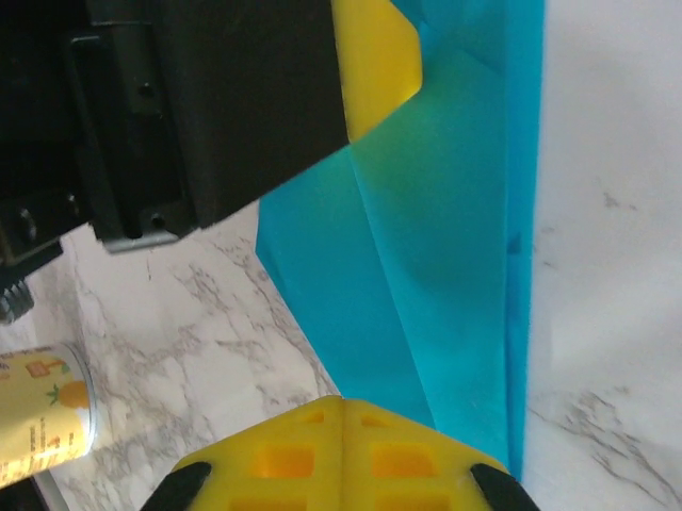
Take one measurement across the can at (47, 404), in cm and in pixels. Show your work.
Actual span ≈ 6.8 cm
Edge pixels: (47, 347), (47, 468)
Apparent span = 468 - 347 = 121 px
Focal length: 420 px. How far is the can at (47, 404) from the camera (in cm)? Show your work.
Distance = focal length * actual span / apparent span = 420 * 6.8 / 121 = 23.6 cm
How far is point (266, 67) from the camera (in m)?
0.078
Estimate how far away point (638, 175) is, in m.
0.089
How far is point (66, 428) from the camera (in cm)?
23.6
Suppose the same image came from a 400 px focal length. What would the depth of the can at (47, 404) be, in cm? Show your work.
Distance = focal length * actual span / apparent span = 400 * 6.8 / 121 = 22.5 cm
